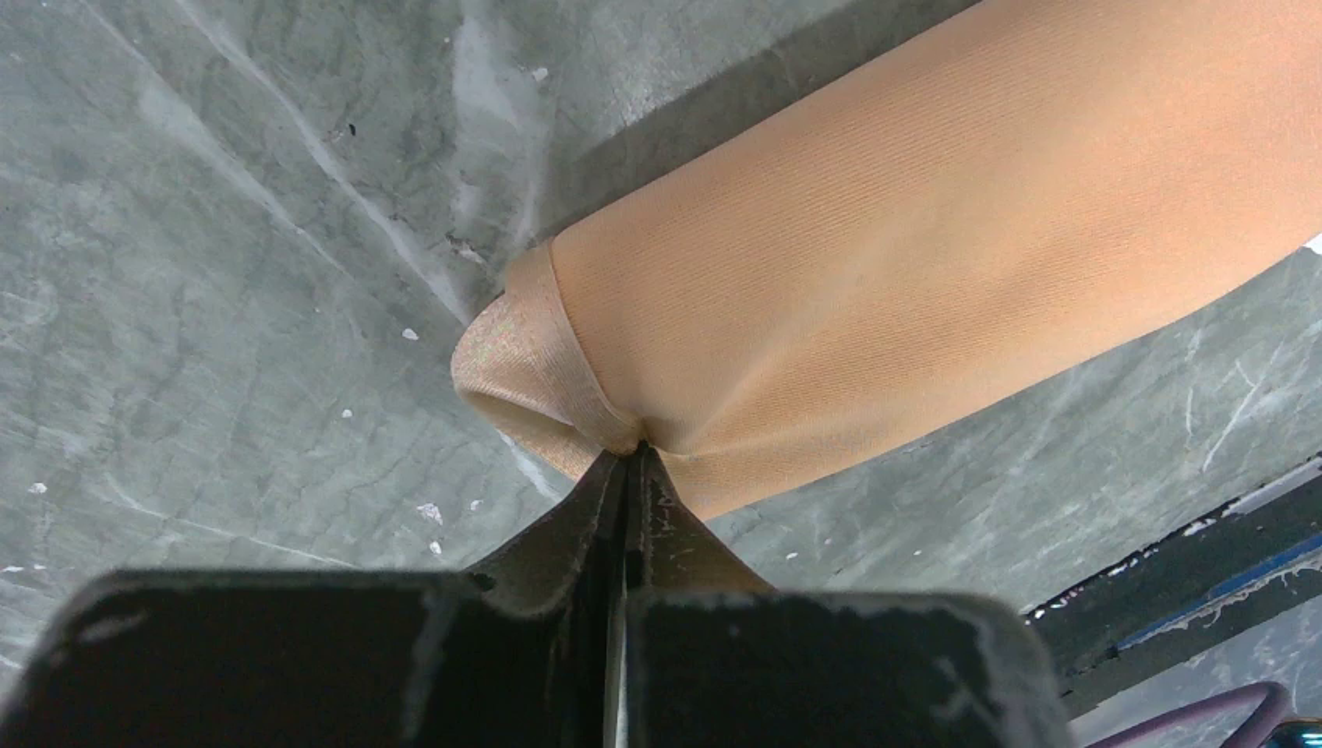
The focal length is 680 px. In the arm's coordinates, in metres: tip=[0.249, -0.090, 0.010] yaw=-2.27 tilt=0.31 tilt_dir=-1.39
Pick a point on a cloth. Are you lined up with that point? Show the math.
Cloth: at (1048, 175)
Where the gripper would land: (628, 443)
Offset right in the image: about 0.065 m
Offset up in the image: about 0.065 m
Image right, in the arm's axes = (cos(yaw), sin(yaw)) = (cos(-2.27), sin(-2.27)) = (-0.644, -0.765)
Image up, in the arm's axes = (-sin(yaw), cos(yaw)) = (0.765, -0.644)
Move = offset right * image right + offset up * image up = 0.065 * (-0.644, -0.765) + 0.065 * (0.765, -0.644) = (0.008, -0.092) m
Goal = tip + move = (0.249, -0.090) + (0.008, -0.092) = (0.257, -0.182) m
Distance to move = sqrt(0.008^2 + (-0.092)^2) = 0.092 m
Lined up (within 0.02 m)? 0.092 >= 0.02, so no
